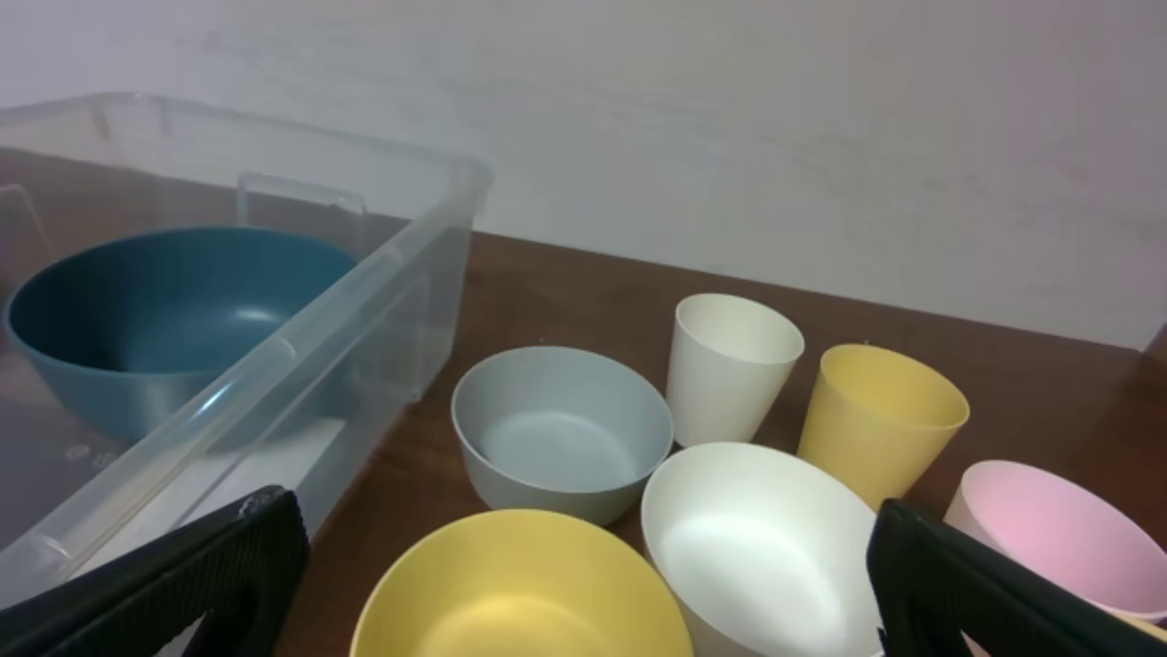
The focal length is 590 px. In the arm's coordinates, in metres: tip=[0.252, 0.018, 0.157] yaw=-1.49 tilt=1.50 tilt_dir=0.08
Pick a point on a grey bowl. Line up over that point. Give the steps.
Grey bowl: pixel (560, 417)
Spot straight below the gripper: below the picture
Error right in the picture ≈ 0.001 m
Error up in the picture ≈ 0.239 m
Picture right, in the arm's axes = (cos(yaw), sin(yaw)) = (cos(-1.49), sin(-1.49)) = (0.081, -0.997)
Picture up, in the arm's axes = (-sin(yaw), cos(yaw)) = (0.997, 0.081)
Move = error right × picture right + error up × picture up = 0.001 × (0.081, -0.997) + 0.239 × (0.997, 0.081) = (0.238, 0.018) m
Target = tip + move = (0.252, 0.018) + (0.238, 0.018) = (0.490, 0.036) m
Distance to move = √(0.238² + 0.018²) = 0.239 m
Lined up before moving (within 0.02 m)? 0.239 ≥ 0.02, so no
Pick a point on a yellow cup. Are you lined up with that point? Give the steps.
Yellow cup: pixel (894, 429)
Spot straight below the gripper: below the picture
Error right in the picture ≈ 0.164 m
Error up in the picture ≈ 0.167 m
Picture right, in the arm's axes = (cos(yaw), sin(yaw)) = (cos(-1.49), sin(-1.49)) = (0.081, -0.997)
Picture up, in the arm's axes = (-sin(yaw), cos(yaw)) = (0.997, 0.081)
Move = error right × picture right + error up × picture up = 0.164 × (0.081, -0.997) + 0.167 × (0.997, 0.081) = (0.180, -0.150) m
Target = tip + move = (0.252, 0.018) + (0.180, -0.150) = (0.432, -0.132) m
Distance to move = √(0.180² + (-0.150)²) = 0.234 m
Lined up (within 0.02 m)? 0.234 ≥ 0.02, so no
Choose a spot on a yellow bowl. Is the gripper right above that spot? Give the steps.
Yellow bowl: pixel (520, 584)
Spot straight below the gripper: below the picture
Error right in the picture ≈ -0.012 m
Error up in the picture ≈ 0.108 m
Picture right, in the arm's axes = (cos(yaw), sin(yaw)) = (cos(-1.49), sin(-1.49)) = (0.081, -0.997)
Picture up, in the arm's axes = (-sin(yaw), cos(yaw)) = (0.997, 0.081)
Move = error right × picture right + error up × picture up = -0.012 × (0.081, -0.997) + 0.108 × (0.997, 0.081) = (0.107, 0.021) m
Target = tip + move = (0.252, 0.018) + (0.107, 0.021) = (0.359, 0.039) m
Distance to move = √(0.107² + 0.021²) = 0.109 m
Lined up (within 0.02 m)? 0.109 ≥ 0.02, so no
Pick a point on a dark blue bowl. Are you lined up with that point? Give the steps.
Dark blue bowl: pixel (135, 320)
Spot straight below the gripper: below the picture
Error right in the picture ≈ -0.257 m
Error up in the picture ≈ 0.238 m
Picture right, in the arm's axes = (cos(yaw), sin(yaw)) = (cos(-1.49), sin(-1.49)) = (0.081, -0.997)
Picture up, in the arm's axes = (-sin(yaw), cos(yaw)) = (0.997, 0.081)
Move = error right × picture right + error up × picture up = -0.257 × (0.081, -0.997) + 0.238 × (0.997, 0.081) = (0.216, 0.276) m
Target = tip + move = (0.252, 0.018) + (0.216, 0.276) = (0.468, 0.294) m
Distance to move = √(0.216² + 0.276²) = 0.350 m
Lined up (within 0.02 m)? 0.350 ≥ 0.02, so no
